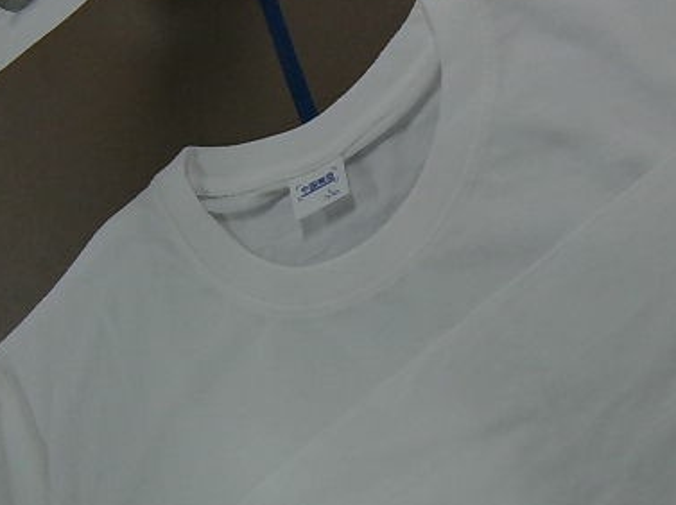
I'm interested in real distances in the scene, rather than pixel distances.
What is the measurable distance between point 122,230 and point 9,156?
4.56 inches

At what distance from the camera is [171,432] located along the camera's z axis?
1.391ft

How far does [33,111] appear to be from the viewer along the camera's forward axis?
52.5 cm

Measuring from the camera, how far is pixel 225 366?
0.416 metres

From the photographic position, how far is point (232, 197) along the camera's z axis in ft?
1.424

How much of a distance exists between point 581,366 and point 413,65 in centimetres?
16.3

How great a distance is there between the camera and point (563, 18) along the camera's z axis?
364 millimetres

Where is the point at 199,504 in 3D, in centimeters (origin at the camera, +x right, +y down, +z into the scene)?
(-6.8, 12.5, 40.7)

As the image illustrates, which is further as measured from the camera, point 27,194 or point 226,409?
point 27,194

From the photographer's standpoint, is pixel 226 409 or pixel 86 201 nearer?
pixel 226 409

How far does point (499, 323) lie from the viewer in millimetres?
350

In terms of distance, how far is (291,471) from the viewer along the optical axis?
1.264 ft

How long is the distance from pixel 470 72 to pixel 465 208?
6.4 cm

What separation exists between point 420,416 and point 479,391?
0.029 meters

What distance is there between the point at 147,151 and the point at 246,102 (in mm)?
68

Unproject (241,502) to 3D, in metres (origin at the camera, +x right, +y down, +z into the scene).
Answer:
(-0.047, 0.120, 0.395)

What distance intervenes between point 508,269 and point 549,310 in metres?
0.025

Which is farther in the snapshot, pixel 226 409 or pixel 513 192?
pixel 226 409

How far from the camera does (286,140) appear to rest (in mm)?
424

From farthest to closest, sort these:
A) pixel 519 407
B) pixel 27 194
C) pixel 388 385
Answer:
1. pixel 27 194
2. pixel 388 385
3. pixel 519 407

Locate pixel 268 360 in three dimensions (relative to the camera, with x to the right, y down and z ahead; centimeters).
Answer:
(-3.4, 5.3, 40.4)

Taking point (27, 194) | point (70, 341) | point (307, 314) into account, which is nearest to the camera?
point (307, 314)

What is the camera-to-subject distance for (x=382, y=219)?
0.388 m
